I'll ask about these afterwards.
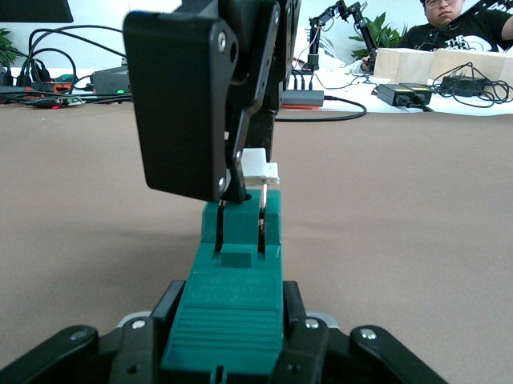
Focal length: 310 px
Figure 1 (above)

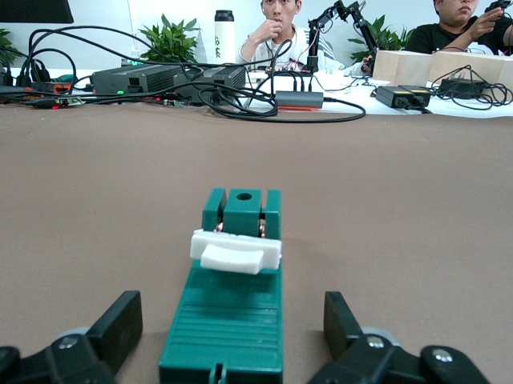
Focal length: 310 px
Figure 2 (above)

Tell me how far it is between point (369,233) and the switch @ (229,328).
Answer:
They're about 14.6 cm apart.
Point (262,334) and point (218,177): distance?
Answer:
Estimated: 21.3 cm.
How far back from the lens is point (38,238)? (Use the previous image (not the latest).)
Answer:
21.8 cm from the camera.
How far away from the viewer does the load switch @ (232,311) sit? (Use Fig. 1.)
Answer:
About 12.4 cm from the camera.
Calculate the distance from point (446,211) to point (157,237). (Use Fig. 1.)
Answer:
23.1 cm
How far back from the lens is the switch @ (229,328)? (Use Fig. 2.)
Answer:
It's roughly 11.8 cm from the lens.
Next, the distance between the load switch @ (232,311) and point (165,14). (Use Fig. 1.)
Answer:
That's roughly 10.9 cm.
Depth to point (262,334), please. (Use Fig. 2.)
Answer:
The depth is 11.6 cm.
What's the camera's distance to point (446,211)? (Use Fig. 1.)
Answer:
Roughly 25.5 cm from the viewpoint.
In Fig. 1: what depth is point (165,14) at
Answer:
Estimated at 9.7 cm.
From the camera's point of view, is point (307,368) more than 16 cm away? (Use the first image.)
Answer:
no
